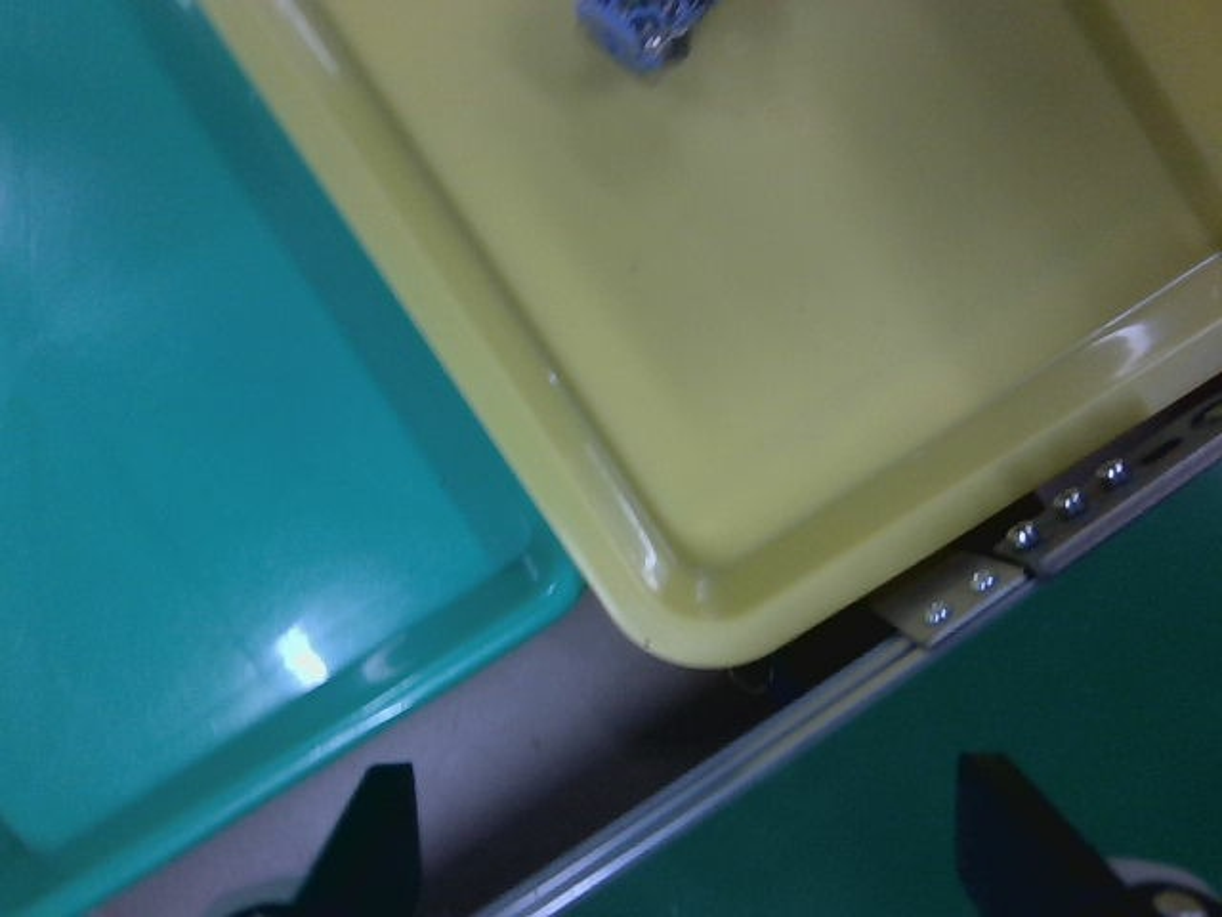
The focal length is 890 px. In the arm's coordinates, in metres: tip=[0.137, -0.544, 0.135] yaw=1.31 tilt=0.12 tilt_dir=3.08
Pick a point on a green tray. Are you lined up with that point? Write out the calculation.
Green tray: pixel (270, 539)
Where the gripper would land: (665, 652)
Offset right in the image ≈ -0.129 m
Offset up in the image ≈ 0.035 m
Image right, in the arm's axes = (cos(yaw), sin(yaw)) = (cos(1.31), sin(1.31)) = (0.258, 0.966)
Image up, in the arm's axes = (-sin(yaw), cos(yaw)) = (-0.966, 0.258)
Move = offset right × image right + offset up × image up = -0.129 × (0.258, 0.966) + 0.035 × (-0.966, 0.258) = (-0.067, -0.116) m
New position = tip + move = (0.137, -0.544) + (-0.067, -0.116) = (0.070, -0.660) m
Length of the move = √((-0.067)² + (-0.116)²) = 0.134 m
Lined up (within 0.02 m)? 0.134 ≥ 0.02, so no
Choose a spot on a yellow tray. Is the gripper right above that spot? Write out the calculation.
Yellow tray: pixel (778, 304)
Where the gripper would land: (665, 652)
Offset right in the image ≈ 0.040 m
Offset up in the image ≈ 0.108 m
Image right, in the arm's axes = (cos(yaw), sin(yaw)) = (cos(1.31), sin(1.31)) = (0.258, 0.966)
Image up, in the arm's axes = (-sin(yaw), cos(yaw)) = (-0.966, 0.258)
Move = offset right × image right + offset up × image up = 0.040 × (0.258, 0.966) + 0.108 × (-0.966, 0.258) = (-0.094, 0.067) m
New position = tip + move = (0.137, -0.544) + (-0.094, 0.067) = (0.043, -0.477) m
Length of the move = √((-0.094)² + 0.067²) = 0.115 m
Lined up (within 0.02 m)? 0.115 ≥ 0.02, so no
